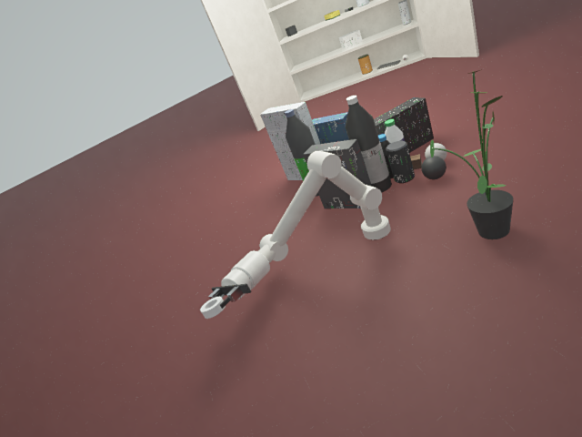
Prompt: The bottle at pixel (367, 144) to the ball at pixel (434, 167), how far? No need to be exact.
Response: 21 centimeters

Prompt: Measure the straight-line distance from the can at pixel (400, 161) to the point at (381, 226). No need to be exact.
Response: 28 centimeters

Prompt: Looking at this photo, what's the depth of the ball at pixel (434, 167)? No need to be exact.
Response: 114 centimeters

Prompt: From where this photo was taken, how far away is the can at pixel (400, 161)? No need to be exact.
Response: 120 centimeters

